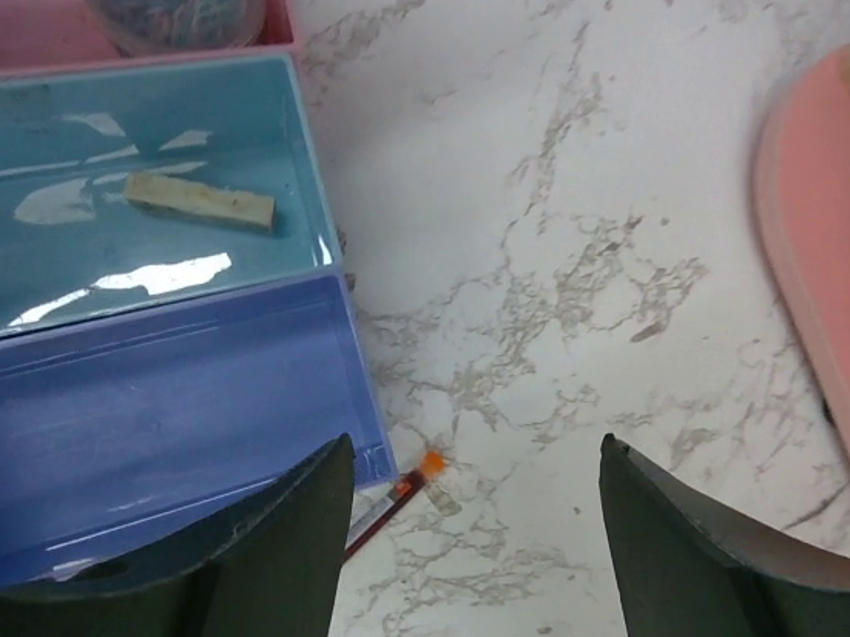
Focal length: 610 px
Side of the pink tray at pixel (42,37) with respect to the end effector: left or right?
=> Left
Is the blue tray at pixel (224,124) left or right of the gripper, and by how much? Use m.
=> Left 0.096m
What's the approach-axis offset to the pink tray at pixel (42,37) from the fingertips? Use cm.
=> Approx. 18.0cm
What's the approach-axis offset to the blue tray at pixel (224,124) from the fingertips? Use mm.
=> Approx. 141mm
